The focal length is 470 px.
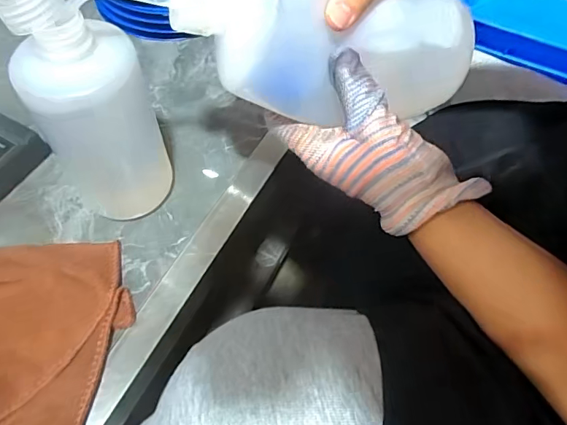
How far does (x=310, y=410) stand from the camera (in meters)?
0.193

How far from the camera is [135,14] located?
448 millimetres

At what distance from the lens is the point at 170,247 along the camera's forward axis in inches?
13.85

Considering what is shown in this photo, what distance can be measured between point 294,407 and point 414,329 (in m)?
0.110

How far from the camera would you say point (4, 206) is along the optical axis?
36.6cm

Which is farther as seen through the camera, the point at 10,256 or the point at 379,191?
the point at 10,256

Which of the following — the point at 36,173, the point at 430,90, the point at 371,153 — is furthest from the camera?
the point at 36,173

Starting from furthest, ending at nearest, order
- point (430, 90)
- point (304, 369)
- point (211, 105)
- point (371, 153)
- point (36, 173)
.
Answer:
point (211, 105) → point (36, 173) → point (430, 90) → point (371, 153) → point (304, 369)

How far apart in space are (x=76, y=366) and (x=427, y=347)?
21.3 centimetres

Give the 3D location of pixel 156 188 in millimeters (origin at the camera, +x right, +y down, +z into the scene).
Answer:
(-102, -20, 373)

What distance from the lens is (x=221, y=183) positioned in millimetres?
383

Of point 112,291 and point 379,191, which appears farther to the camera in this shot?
point 112,291

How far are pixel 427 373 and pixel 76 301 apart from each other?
0.228 m

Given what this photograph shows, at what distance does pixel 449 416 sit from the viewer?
8.69 inches

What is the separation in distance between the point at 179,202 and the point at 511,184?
253 millimetres

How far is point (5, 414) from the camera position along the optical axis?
276 mm

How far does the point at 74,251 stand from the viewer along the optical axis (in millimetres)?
341

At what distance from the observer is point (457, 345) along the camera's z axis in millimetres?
265

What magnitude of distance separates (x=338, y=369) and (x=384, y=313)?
3.61 inches

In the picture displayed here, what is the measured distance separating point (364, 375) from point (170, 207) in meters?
0.216

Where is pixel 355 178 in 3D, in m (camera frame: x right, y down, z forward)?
(0.045, -0.022, 0.298)

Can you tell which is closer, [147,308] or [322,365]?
[322,365]

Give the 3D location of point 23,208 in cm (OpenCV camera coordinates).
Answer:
(-20.6, -0.4, 36.8)
